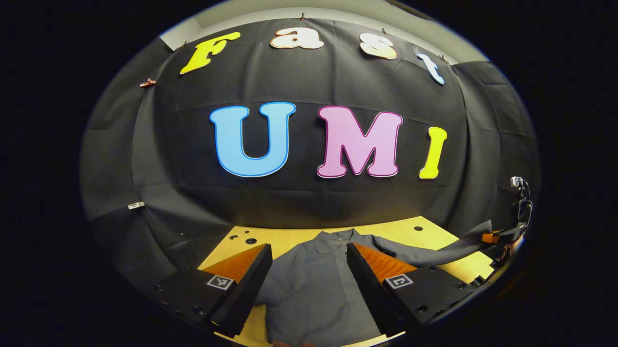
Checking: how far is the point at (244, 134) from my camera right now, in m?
Roughly 0.527 m

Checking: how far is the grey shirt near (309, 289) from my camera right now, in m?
Roughly 0.328 m

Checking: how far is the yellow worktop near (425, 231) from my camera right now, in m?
Roughly 0.606 m

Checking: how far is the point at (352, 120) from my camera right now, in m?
Roughly 0.542 m

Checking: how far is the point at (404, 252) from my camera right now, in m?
Roughly 0.463 m

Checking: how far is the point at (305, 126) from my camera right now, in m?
Roughly 0.543 m

